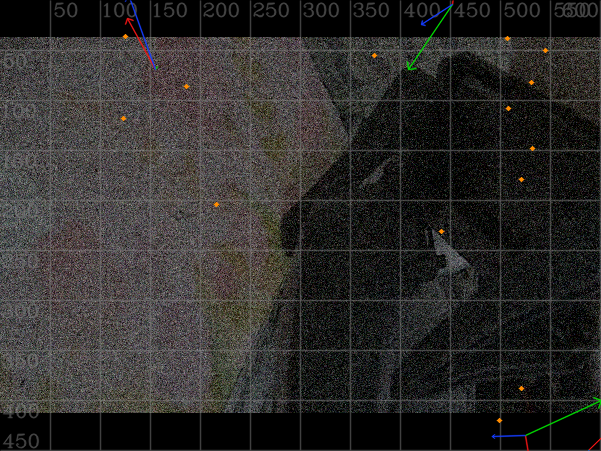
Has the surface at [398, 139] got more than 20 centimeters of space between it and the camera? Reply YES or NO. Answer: NO
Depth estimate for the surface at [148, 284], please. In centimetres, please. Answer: 37.3
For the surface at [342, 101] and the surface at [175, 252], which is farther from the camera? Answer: surface at [342, 101]
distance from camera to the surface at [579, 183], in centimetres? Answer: 14.1
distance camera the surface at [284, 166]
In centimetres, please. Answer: 55.7
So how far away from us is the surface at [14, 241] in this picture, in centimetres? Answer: 28.8
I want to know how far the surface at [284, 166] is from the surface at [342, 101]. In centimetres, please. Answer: 27.9
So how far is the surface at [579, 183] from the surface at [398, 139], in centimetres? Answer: 6.1
